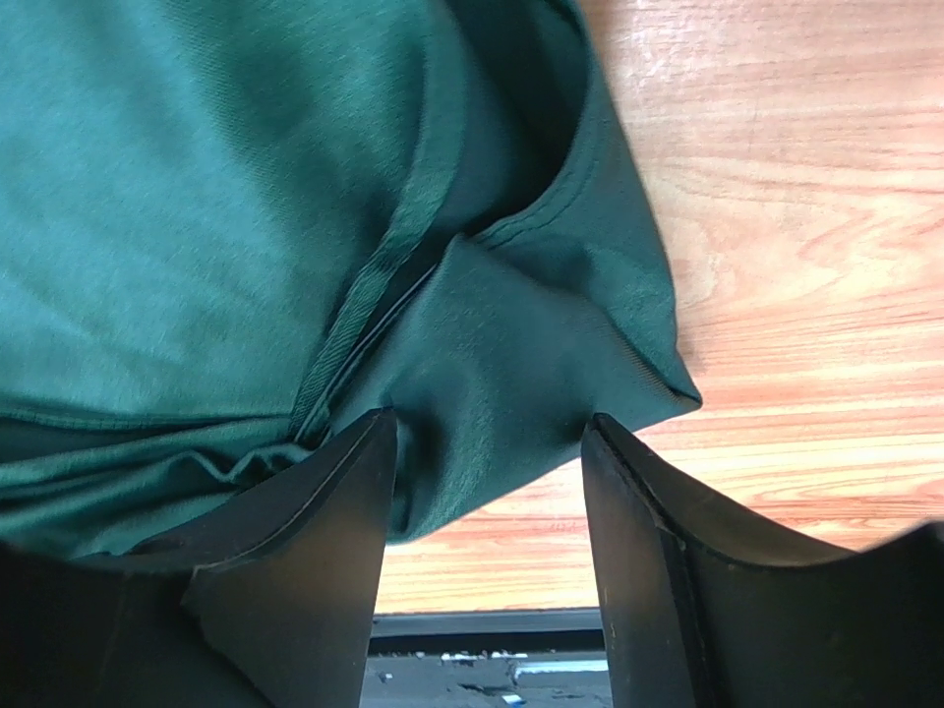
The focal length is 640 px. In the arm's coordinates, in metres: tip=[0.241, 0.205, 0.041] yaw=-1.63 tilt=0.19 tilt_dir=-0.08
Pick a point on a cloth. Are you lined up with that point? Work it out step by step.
Cloth: at (254, 219)
Spot straight below the gripper: (486, 401)
Error right in the picture: about -0.052 m
Error up in the picture: about 0.042 m
Picture right, in the arm's axes = (cos(yaw), sin(yaw)) = (cos(-1.63), sin(-1.63)) = (-0.059, -0.998)
Picture up, in the arm's axes = (-sin(yaw), cos(yaw)) = (0.998, -0.059)
Move = error right * picture right + error up * picture up = -0.052 * (-0.059, -0.998) + 0.042 * (0.998, -0.059) = (0.045, 0.049) m
Target = tip + move = (0.241, 0.205) + (0.045, 0.049) = (0.286, 0.254) m
Distance to move = sqrt(0.045^2 + 0.049^2) = 0.067 m
Lined up (within 0.02 m)? 0.067 >= 0.02, so no
